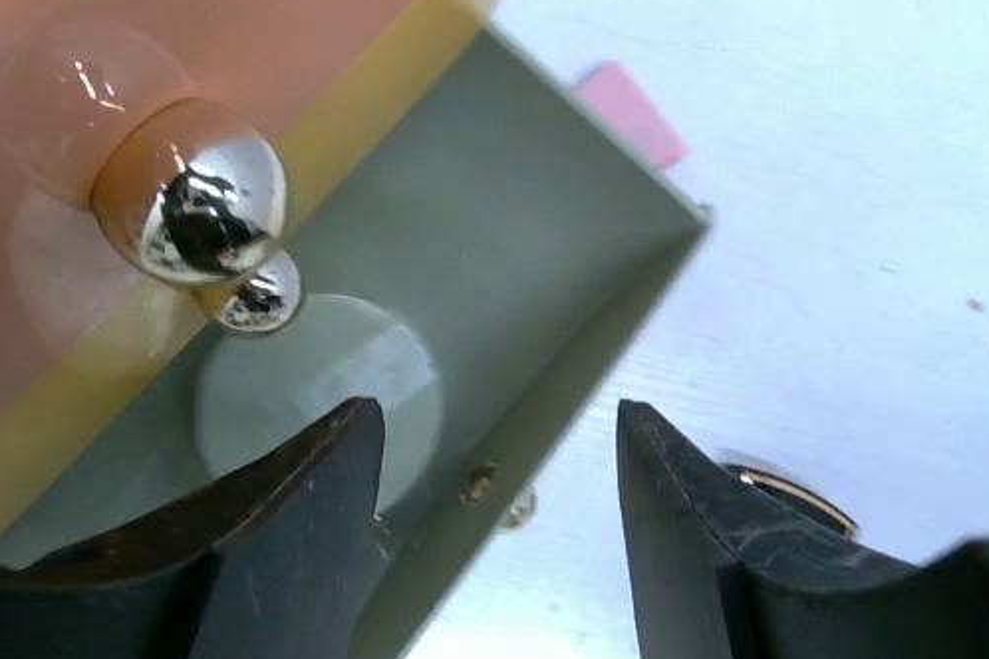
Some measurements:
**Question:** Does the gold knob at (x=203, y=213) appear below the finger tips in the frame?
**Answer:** No

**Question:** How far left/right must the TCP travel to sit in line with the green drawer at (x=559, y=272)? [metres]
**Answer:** Right 0.017 metres

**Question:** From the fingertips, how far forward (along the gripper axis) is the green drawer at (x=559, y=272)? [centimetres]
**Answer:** 10.2 centimetres

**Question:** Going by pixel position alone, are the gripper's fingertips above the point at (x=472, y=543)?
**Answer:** Yes

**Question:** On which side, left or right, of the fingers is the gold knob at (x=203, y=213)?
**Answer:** Left

